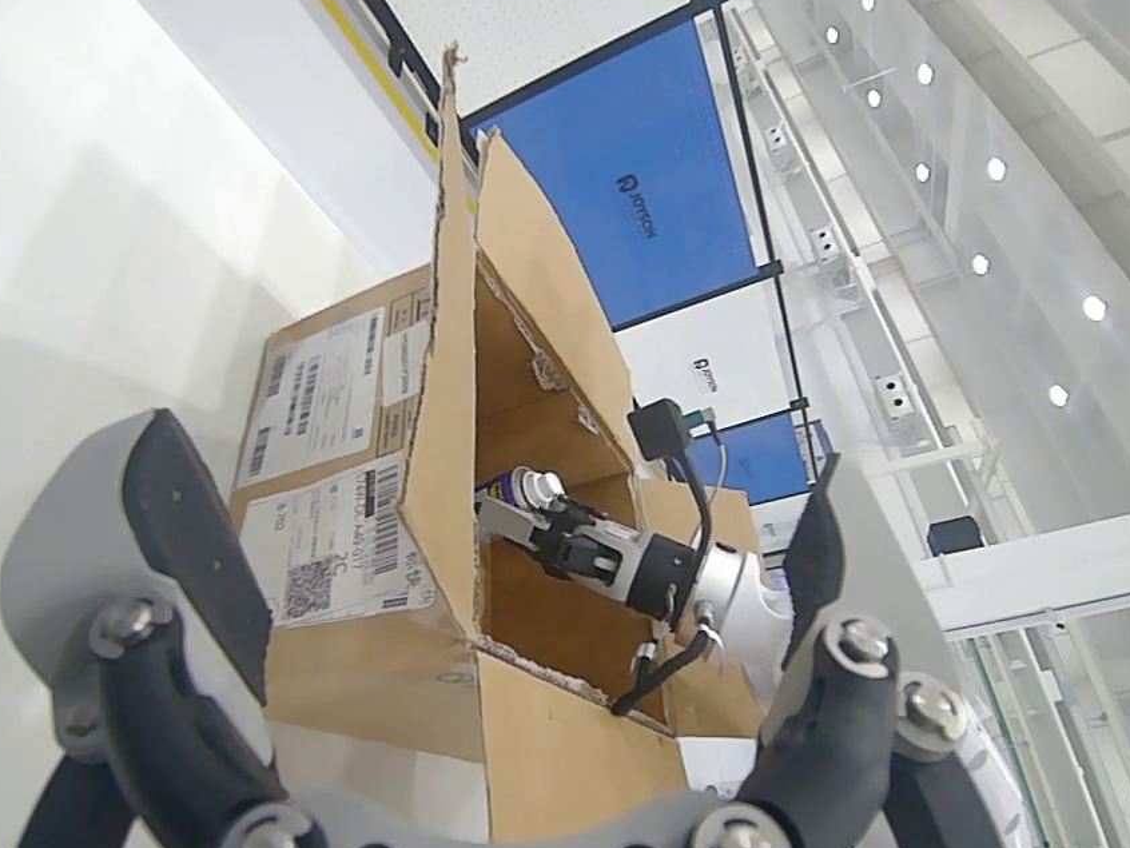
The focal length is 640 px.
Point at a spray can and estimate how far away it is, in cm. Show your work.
Position in the image: (525, 488)
Edge pixels: (491, 480), (563, 496)
Span in the image = sqrt((563 - 491)**2 + (496 - 480)**2) = 74 px
Physical span ~ 5.6 cm
Depth = focal length * physical span / span in the image = 640 * 5.6 / 74 = 48.4 cm
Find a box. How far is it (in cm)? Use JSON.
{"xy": [489, 337], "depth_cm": 44.1}
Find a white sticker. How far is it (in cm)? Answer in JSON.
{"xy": [329, 552], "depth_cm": 30.6}
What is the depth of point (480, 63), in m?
2.30
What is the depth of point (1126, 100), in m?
4.89
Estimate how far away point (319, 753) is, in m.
0.37
